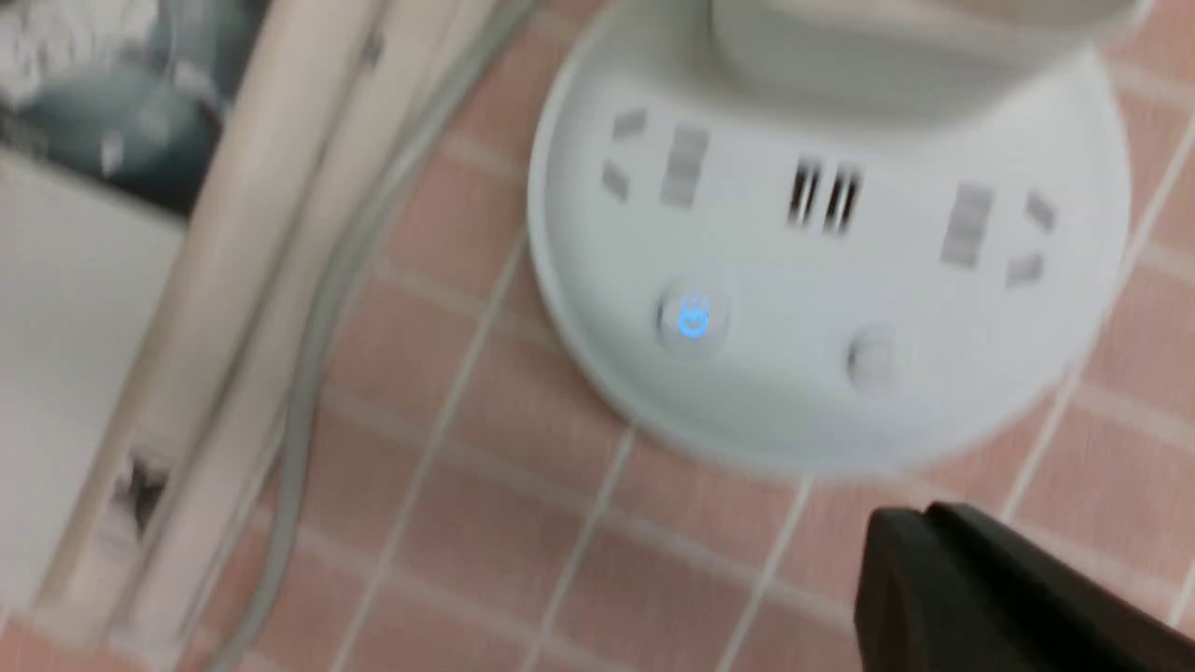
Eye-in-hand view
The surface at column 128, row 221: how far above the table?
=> Its height is 1.4 in.
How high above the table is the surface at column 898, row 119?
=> Its height is 1.2 in.
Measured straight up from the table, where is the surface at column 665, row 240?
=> It's 1.2 in up.
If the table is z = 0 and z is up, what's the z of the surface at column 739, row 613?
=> It's 0.0 in up.
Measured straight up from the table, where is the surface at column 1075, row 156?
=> Its height is 1.1 in.
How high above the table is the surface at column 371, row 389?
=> Its height is 0.0 in.
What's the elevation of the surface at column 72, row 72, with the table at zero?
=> Its height is 1.4 in.
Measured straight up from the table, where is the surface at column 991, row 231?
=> It's 1.1 in up.
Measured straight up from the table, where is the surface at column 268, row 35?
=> It's 1.4 in up.
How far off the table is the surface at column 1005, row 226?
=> It's 1.1 in up.
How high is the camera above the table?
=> It's 8.7 in up.
